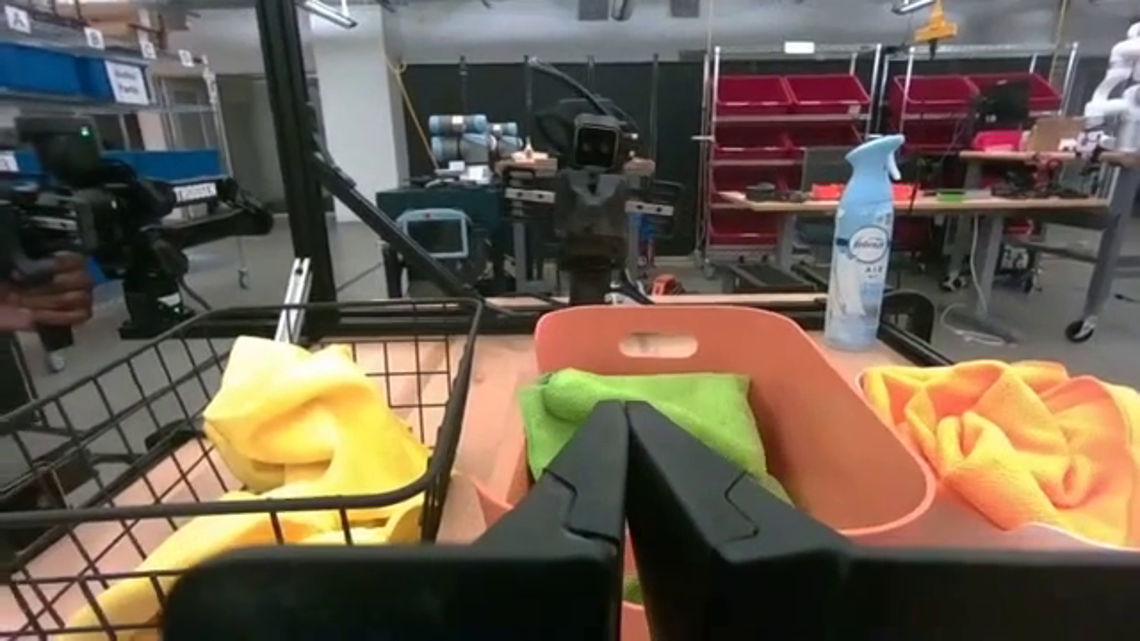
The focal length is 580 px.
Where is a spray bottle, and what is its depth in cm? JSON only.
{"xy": [864, 216], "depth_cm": 63.6}
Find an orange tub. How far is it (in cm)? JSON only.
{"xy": [852, 478], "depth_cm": 28.9}
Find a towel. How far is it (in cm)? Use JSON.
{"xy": [1019, 428], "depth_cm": 33.0}
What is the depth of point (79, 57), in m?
3.074
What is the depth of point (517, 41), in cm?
432.8
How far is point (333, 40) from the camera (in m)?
4.672
